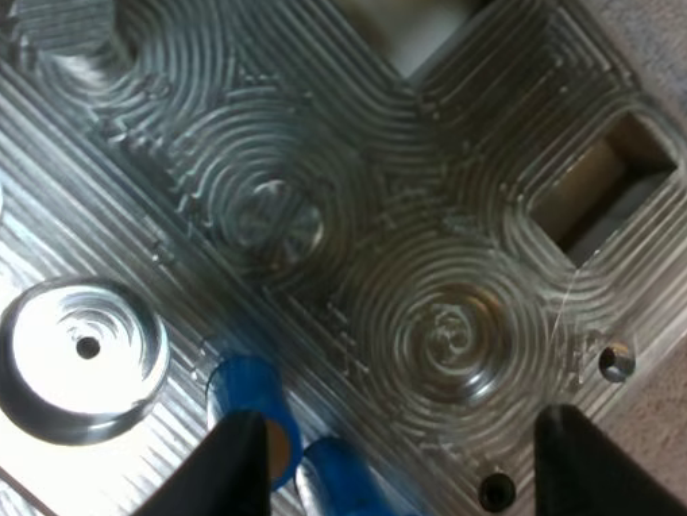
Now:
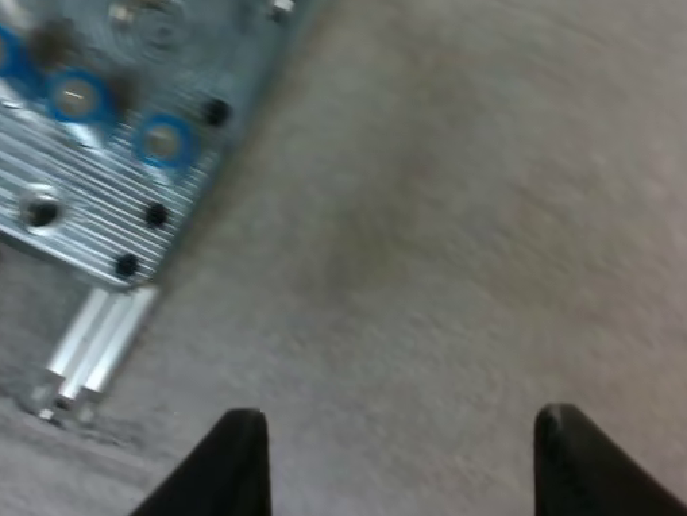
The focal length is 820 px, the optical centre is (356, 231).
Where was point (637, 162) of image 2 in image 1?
out of view
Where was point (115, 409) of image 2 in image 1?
out of view
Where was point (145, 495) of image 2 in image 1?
out of view
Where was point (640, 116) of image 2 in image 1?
out of view
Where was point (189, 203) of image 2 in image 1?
out of view
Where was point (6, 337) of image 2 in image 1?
out of view
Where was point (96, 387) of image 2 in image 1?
out of view
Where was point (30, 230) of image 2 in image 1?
out of view
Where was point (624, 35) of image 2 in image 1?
out of view
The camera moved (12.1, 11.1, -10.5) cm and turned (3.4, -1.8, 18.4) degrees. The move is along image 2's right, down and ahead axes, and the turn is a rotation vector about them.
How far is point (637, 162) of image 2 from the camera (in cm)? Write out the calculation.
In image 1: out of view, so can't triangulate
Estimated depth: about 40.8 cm
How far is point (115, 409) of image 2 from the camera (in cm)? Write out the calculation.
In image 1: out of view, so can't triangulate
Estimated depth: about 35.8 cm
